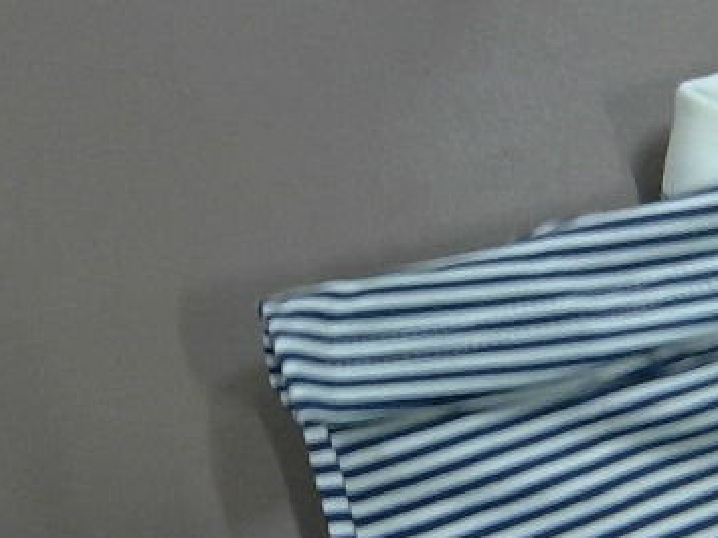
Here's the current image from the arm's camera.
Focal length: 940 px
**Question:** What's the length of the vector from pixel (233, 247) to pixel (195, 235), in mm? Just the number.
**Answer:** 12

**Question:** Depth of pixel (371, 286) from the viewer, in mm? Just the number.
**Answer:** 259

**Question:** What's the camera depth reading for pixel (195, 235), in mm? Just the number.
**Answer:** 271

